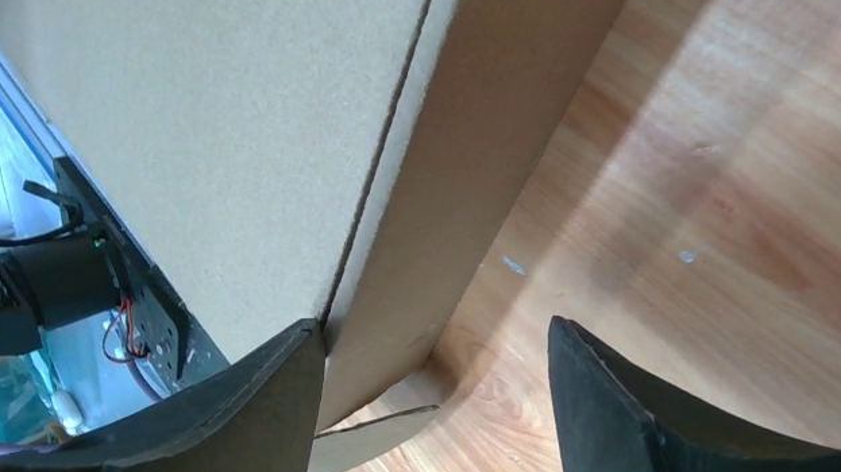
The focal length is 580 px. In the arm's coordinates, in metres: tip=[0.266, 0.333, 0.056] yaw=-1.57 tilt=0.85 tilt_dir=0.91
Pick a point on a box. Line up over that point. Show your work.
Box: pixel (207, 103)
Going straight down, the gripper lands at: (514, 276)
Offset right in the picture ~ -0.066 m
Offset up in the picture ~ 0.053 m
Picture right, in the arm's axes = (cos(yaw), sin(yaw)) = (cos(-1.57), sin(-1.57)) = (0.001, -1.000)
Picture up, in the arm's axes = (-sin(yaw), cos(yaw)) = (1.000, 0.001)
Move = offset right * picture right + offset up * picture up = -0.066 * (0.001, -1.000) + 0.053 * (1.000, 0.001) = (0.053, 0.066) m
Target = tip + move = (0.266, 0.333) + (0.053, 0.066) = (0.319, 0.399) m
Distance to move = sqrt(0.053**2 + 0.066**2) = 0.085 m
Lined up already (within 0.02 m)? 0.085 >= 0.02, so no
